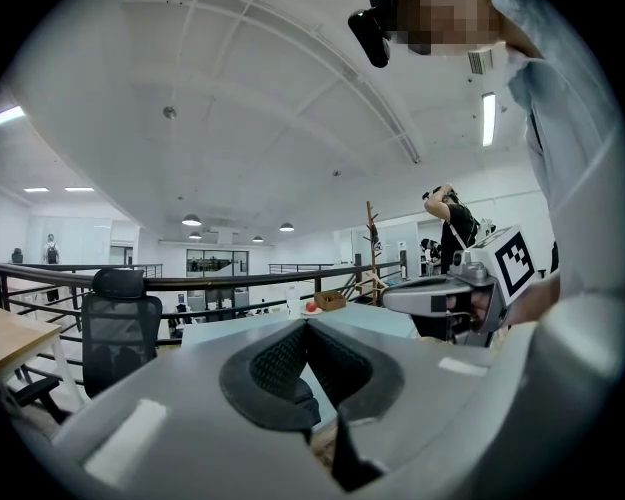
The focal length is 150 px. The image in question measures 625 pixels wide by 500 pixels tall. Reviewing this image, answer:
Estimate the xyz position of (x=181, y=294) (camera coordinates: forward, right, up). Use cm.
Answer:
(569.7, -624.3, -217.9)

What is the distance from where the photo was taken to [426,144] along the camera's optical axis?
2431mm

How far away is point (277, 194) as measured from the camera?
4.87 metres

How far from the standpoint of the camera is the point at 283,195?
16.308 ft

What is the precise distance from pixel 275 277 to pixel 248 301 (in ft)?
24.51

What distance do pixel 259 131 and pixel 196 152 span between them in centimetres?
150.3

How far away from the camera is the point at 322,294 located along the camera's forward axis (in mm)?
1154

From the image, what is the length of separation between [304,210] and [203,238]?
4.46m

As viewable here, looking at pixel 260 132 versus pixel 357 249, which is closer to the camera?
pixel 260 132

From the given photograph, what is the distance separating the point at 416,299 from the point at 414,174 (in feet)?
14.72

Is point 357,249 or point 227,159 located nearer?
point 227,159

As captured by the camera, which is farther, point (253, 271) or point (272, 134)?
point (253, 271)

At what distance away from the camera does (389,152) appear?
308.2 centimetres

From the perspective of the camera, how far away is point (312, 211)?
569.2 centimetres

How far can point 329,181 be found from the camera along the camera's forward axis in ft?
14.50

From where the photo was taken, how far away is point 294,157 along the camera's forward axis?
3.28 meters

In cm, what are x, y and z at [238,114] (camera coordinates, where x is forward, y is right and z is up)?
(191.5, -127.6, 236.9)

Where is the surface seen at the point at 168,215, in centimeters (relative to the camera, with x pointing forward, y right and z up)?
(441.1, -559.0, 132.2)

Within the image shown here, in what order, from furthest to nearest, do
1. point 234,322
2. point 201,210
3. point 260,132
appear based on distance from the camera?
point 201,210, point 260,132, point 234,322

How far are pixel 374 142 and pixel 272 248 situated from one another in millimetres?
5123

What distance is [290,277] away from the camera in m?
1.27

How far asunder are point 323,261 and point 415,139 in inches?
176.74

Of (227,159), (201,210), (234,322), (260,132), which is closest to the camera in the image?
(234,322)
